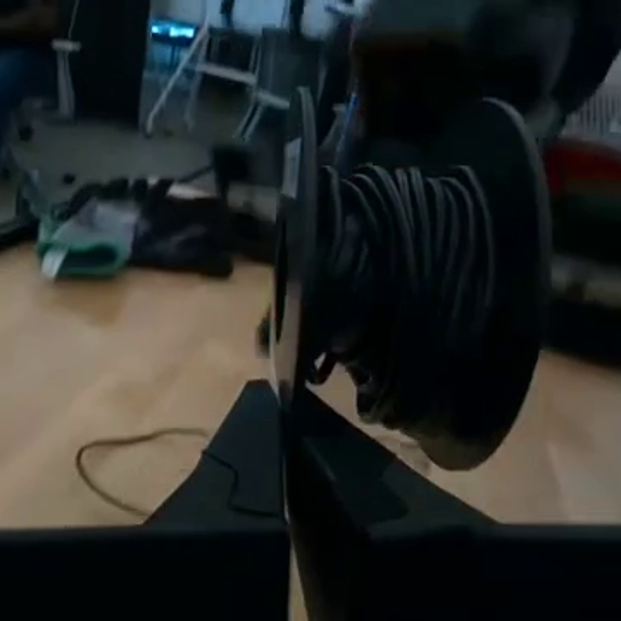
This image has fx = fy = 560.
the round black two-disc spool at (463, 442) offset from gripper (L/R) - right: 1.3 inches
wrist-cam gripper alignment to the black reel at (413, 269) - right: 0.9 inches, up: 1.1 inches
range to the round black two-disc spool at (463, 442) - 4.1 inches
